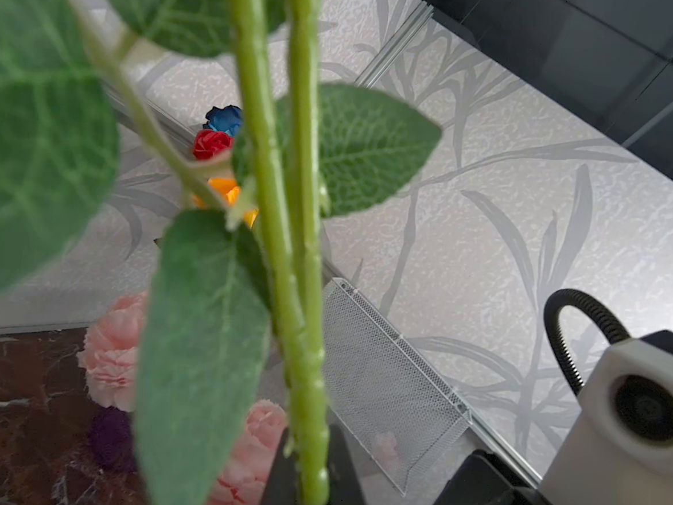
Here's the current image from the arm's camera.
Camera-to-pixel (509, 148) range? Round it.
84cm
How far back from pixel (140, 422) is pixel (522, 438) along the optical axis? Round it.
72cm
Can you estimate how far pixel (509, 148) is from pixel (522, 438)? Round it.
54cm
